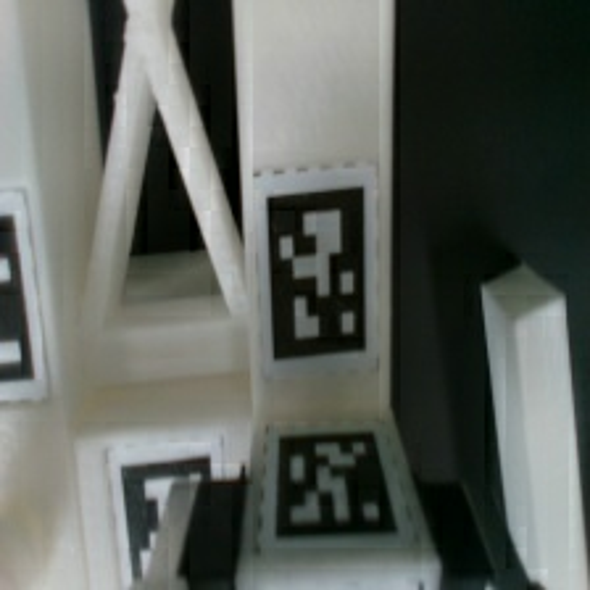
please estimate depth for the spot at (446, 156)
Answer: ~18.4 cm
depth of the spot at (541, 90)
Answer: ~18.1 cm
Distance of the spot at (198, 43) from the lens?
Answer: ~17.4 cm
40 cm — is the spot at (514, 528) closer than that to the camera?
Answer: Yep
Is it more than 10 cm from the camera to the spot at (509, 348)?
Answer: Yep
